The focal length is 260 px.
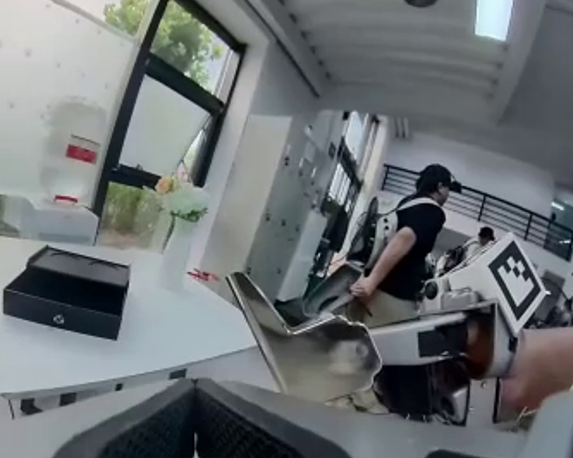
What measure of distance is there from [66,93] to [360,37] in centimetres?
247.8

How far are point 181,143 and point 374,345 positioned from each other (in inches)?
88.92

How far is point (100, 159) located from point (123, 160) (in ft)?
0.783

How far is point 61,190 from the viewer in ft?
2.714

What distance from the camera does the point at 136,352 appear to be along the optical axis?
39.6 centimetres

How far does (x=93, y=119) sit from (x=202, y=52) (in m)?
1.536

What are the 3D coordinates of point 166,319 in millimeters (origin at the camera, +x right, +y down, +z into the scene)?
(-287, 227, 568)

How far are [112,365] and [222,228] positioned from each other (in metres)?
1.843

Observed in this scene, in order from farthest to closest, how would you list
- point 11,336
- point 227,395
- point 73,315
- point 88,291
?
point 88,291
point 73,315
point 11,336
point 227,395

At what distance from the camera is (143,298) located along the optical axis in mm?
617

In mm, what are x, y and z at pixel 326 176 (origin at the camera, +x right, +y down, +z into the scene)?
(459, -593, 3089)

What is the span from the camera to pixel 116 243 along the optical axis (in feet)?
6.015

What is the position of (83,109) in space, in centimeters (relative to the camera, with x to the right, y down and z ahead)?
(-80.3, -54.2, 82.1)

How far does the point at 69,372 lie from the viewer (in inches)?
10.28

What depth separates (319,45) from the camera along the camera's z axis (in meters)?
2.546

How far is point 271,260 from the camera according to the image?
2.385 metres

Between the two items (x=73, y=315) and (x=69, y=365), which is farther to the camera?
(x=73, y=315)

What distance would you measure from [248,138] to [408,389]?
85.47 inches

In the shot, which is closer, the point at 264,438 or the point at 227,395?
the point at 264,438

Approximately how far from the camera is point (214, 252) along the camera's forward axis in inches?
84.47

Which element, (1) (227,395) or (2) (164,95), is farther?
(2) (164,95)

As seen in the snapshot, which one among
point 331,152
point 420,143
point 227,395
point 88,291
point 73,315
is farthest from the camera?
point 420,143

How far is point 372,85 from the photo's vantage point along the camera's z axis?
3009mm
